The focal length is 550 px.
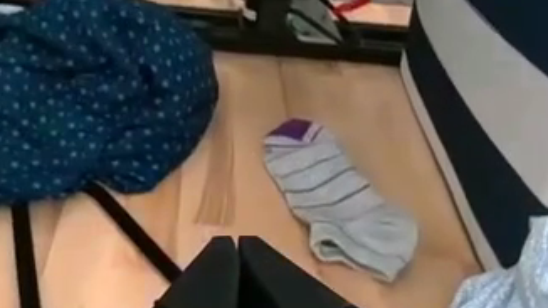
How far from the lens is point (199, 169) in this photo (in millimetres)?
451

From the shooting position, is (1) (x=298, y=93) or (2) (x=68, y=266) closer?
(2) (x=68, y=266)

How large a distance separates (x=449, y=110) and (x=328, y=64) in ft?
0.652

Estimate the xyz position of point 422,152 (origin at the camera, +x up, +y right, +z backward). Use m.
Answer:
(0.001, 0.132, -0.523)

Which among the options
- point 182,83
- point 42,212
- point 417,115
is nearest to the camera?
point 42,212

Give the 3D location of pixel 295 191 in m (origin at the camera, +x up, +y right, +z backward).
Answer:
(-0.030, 0.015, -0.446)

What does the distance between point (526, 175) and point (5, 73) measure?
1.222 ft

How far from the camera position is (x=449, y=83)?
1.497ft

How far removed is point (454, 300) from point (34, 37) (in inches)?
14.87

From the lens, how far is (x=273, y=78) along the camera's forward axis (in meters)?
0.590

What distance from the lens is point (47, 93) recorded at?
428mm

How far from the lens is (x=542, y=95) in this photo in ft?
1.081

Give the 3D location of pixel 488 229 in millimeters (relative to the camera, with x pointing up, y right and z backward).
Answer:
(-53, 145, -399)

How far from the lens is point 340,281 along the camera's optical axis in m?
0.383

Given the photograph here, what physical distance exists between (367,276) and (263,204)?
0.312ft

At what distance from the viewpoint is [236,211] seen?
1.379ft

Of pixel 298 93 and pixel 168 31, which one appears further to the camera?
pixel 298 93

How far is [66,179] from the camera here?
1.288 feet

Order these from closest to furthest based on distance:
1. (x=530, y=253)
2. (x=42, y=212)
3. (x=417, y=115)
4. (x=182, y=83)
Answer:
(x=530, y=253), (x=42, y=212), (x=182, y=83), (x=417, y=115)

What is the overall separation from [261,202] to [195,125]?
89 mm

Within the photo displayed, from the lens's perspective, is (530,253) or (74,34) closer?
(530,253)

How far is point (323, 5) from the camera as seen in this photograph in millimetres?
654

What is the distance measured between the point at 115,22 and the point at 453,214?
0.312 metres
